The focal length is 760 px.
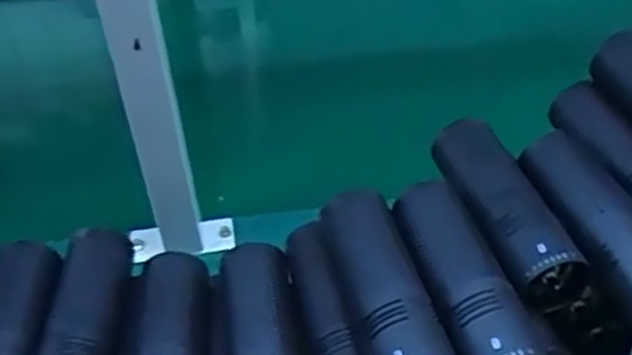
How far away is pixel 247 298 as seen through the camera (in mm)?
600

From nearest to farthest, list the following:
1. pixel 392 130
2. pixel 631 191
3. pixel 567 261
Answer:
pixel 567 261 → pixel 631 191 → pixel 392 130

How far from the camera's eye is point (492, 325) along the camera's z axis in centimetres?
48.5

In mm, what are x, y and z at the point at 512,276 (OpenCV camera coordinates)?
(132, 67, 521)

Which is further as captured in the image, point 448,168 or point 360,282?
point 448,168

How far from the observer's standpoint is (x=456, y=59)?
93.4cm

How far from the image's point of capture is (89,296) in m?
0.573

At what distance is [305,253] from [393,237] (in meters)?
0.091

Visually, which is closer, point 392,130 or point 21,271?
point 21,271

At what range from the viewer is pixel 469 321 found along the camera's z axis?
0.493m

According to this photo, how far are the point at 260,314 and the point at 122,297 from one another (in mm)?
105

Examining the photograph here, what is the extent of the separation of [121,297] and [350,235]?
0.182 m

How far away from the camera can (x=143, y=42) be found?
544 millimetres

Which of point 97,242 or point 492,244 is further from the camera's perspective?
point 97,242

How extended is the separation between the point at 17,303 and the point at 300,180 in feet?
1.332

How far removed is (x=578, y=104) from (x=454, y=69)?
319mm

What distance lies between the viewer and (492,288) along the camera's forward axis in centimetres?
49.5

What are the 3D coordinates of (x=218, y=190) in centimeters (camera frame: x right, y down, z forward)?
(-10.8, 1.4, 85.0)

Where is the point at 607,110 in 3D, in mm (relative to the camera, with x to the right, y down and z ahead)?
(233, -54, 614)

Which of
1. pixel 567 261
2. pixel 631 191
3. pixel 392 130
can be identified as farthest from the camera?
pixel 392 130

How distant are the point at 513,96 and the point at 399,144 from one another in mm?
190

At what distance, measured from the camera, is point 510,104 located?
99.7 cm

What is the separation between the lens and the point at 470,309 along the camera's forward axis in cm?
49.5
